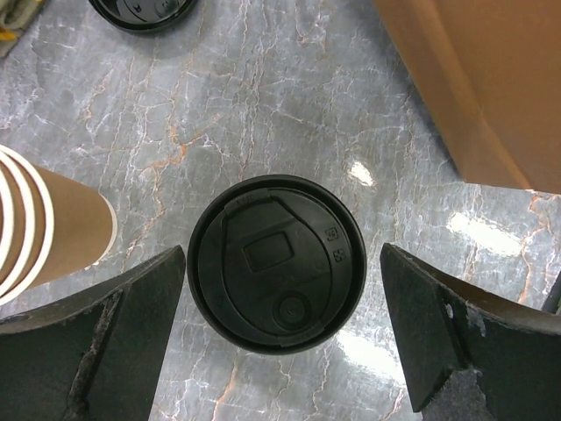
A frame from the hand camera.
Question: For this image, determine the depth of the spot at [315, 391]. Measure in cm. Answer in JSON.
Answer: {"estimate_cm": 25.5}

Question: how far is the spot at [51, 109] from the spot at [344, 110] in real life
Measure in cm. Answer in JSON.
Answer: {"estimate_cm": 23.4}

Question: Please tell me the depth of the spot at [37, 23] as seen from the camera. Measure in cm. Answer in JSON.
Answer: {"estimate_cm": 27.6}

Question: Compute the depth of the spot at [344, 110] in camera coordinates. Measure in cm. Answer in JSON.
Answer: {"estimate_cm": 26.5}

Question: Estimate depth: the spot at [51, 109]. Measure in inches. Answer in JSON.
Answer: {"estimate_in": 10.7}

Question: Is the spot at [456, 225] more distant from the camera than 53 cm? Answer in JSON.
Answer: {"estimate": false}

